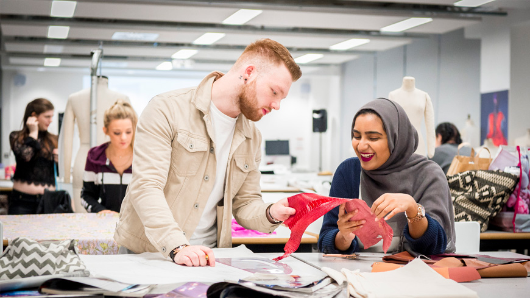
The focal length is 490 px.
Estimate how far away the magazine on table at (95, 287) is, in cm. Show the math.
Edges: (41, 284), (150, 289)
Physical span across the view ~ 30.1 cm
Apparent span = sqrt((150 - 41)**2 + (289 - 284)**2) = 109 px
Depth = focal length * physical span / apparent span = 490 * 30.1 / 109 = 135.3 cm
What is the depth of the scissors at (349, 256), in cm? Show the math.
Edges: (322, 256), (383, 256)
Physical span across the view ~ 25.7 cm
Apparent span = 383 - 322 = 61 px
Depth = focal length * physical span / apparent span = 490 * 25.7 / 61 = 206.4 cm
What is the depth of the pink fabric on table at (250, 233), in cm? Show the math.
Edges: (231, 232), (276, 232)
Physical span across the view ~ 29.2 cm
Apparent span = 276 - 231 = 45 px
Depth = focal length * physical span / apparent span = 490 * 29.2 / 45 = 318.0 cm
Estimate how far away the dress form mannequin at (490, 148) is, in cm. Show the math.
Edges: (474, 148), (498, 148)
Physical span across the view ~ 35.0 cm
Apparent span = 498 - 474 = 24 px
Depth = focal length * physical span / apparent span = 490 * 35.0 / 24 = 714.6 cm
